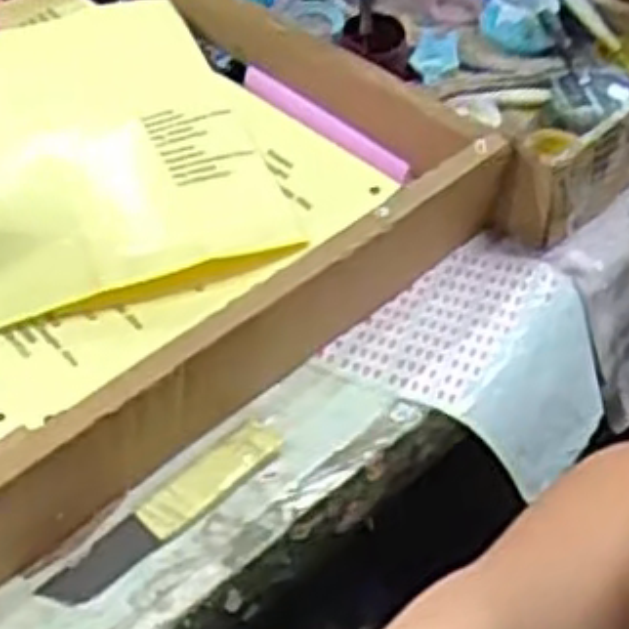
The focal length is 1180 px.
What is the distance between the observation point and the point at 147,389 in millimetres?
435

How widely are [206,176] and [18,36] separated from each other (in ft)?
0.540

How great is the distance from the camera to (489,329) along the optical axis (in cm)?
55.3

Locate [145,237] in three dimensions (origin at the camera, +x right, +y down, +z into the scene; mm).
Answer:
(-78, -36, 543)

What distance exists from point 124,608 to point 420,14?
451 millimetres

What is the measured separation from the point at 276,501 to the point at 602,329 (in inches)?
9.24

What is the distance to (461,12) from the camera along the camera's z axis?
2.474 feet

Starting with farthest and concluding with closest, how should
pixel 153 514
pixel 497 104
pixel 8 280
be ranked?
1. pixel 497 104
2. pixel 8 280
3. pixel 153 514

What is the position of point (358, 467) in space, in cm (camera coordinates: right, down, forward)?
(1.7, 6.2, 49.4)

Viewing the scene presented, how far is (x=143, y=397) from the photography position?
0.436 m

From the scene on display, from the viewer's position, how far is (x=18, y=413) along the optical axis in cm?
48.2

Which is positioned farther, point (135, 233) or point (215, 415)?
point (135, 233)

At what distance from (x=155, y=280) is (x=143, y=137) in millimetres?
101

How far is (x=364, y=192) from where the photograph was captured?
0.569m

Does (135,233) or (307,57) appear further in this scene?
(307,57)

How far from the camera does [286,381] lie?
20.57 inches

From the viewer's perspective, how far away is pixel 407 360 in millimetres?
536

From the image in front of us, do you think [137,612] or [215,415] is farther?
[215,415]

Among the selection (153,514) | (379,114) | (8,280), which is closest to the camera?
(153,514)

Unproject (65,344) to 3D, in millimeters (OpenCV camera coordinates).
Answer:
(-109, 13, 511)

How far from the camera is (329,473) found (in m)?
0.489

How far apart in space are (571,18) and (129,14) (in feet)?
0.916

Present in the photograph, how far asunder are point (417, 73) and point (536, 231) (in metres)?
0.133
